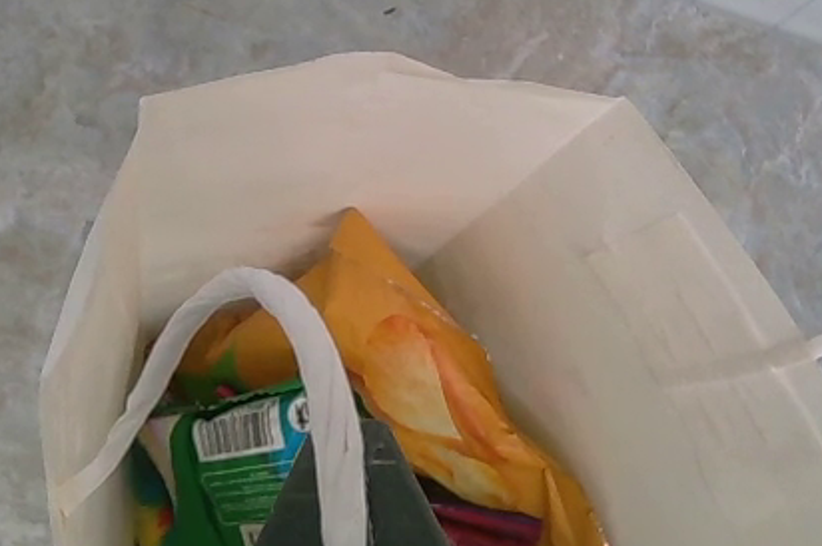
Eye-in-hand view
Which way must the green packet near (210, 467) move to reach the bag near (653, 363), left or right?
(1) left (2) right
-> (2)
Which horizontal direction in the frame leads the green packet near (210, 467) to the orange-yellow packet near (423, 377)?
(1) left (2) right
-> (2)
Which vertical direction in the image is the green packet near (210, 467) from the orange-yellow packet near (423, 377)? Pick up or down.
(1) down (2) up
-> (1)
